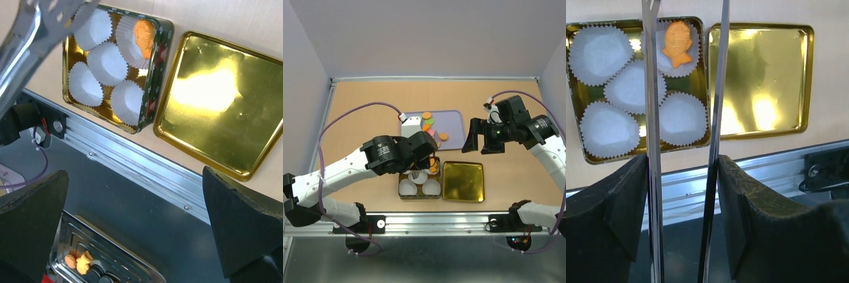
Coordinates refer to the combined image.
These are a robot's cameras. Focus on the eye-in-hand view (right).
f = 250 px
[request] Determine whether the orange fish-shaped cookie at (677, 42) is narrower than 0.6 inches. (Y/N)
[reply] N.
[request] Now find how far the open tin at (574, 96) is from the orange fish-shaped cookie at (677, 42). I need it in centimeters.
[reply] 14.6 centimeters.
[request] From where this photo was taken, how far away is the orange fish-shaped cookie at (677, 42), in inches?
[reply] 12.9 inches.
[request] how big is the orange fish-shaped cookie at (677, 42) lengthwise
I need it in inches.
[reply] 2.2 inches.
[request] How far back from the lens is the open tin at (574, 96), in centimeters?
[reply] 30.9 centimeters.
